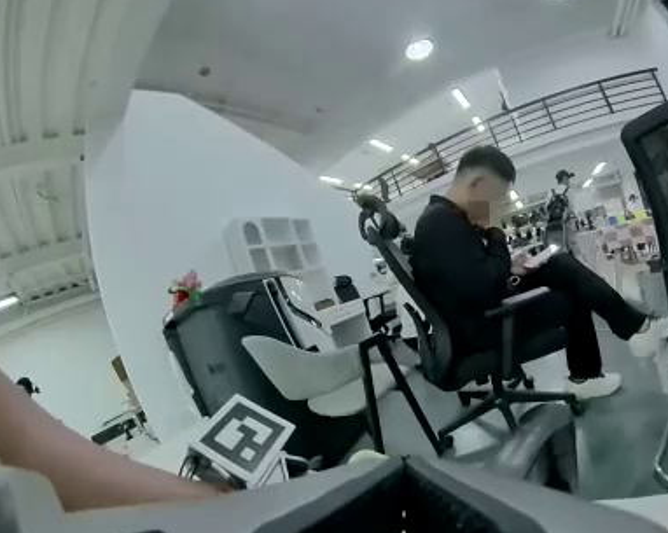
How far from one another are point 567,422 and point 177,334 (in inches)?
64.75

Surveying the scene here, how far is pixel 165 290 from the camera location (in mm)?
2184

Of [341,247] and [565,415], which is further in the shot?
[341,247]

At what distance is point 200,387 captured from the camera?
1291 mm

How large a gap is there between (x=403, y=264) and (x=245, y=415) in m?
0.76

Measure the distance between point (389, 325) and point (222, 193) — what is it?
2.55m

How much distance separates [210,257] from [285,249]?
0.78m

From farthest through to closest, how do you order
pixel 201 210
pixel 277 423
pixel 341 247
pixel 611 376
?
1. pixel 341 247
2. pixel 201 210
3. pixel 611 376
4. pixel 277 423

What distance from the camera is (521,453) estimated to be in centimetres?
10.4

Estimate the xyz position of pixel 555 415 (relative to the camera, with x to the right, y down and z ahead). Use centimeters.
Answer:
(15.4, 10.1, 12.3)

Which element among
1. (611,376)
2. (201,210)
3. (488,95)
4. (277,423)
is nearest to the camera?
(277,423)

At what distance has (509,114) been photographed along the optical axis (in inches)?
176.51

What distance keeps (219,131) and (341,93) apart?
11.599 feet

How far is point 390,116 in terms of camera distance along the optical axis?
601.0 cm

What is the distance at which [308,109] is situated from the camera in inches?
235.87

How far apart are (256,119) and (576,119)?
660.5 centimetres

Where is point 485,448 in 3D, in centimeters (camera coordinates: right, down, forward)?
(60.2, 74.7, 79.7)

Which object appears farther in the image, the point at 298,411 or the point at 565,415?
the point at 298,411

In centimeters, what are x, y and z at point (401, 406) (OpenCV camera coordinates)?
(41.3, 91.3, 152.6)

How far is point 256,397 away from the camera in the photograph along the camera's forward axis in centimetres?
108.4

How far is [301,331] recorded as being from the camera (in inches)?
54.50

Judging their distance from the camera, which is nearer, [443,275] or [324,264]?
[443,275]

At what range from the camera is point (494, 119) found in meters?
4.68
